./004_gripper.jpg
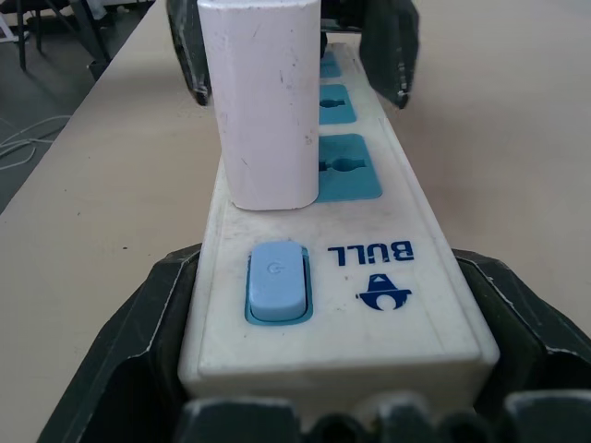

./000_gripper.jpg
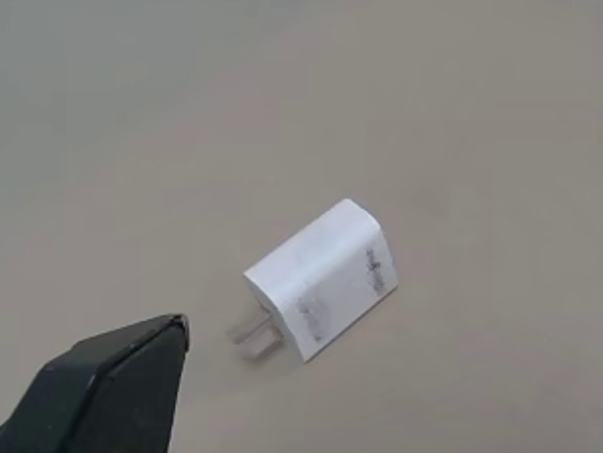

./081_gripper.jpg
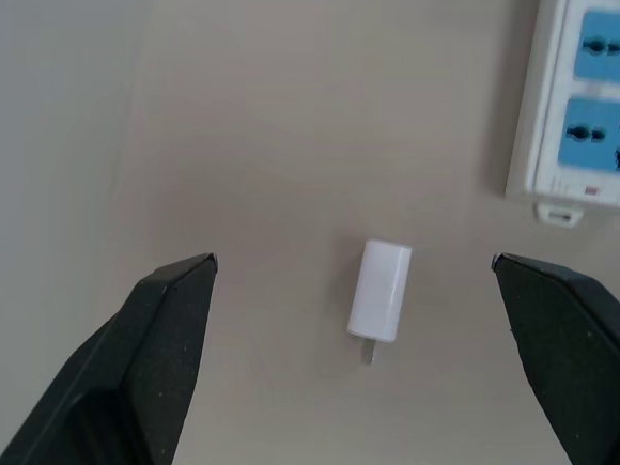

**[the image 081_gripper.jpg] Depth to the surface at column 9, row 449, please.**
5.4 cm.

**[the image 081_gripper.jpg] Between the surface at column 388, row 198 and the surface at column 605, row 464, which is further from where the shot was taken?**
The surface at column 388, row 198.

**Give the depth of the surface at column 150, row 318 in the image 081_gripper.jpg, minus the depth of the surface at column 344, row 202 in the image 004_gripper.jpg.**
-2.1 cm.

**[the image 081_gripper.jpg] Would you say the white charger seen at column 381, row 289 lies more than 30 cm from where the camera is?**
No.

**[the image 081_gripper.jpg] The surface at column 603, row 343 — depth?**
6.4 cm.

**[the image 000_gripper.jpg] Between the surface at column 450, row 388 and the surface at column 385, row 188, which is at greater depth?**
The surface at column 385, row 188.

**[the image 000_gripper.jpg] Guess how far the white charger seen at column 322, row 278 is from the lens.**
23.5 cm.

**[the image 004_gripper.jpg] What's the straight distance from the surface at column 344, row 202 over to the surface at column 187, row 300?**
4.3 cm.

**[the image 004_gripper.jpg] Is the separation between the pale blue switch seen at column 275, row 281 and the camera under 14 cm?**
Yes.

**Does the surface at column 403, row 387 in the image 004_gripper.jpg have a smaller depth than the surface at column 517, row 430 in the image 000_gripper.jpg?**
Yes.

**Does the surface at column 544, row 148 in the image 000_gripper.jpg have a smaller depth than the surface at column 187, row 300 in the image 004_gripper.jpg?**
No.

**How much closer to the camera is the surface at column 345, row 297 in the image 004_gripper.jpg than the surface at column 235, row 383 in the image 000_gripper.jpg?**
18.5 cm.

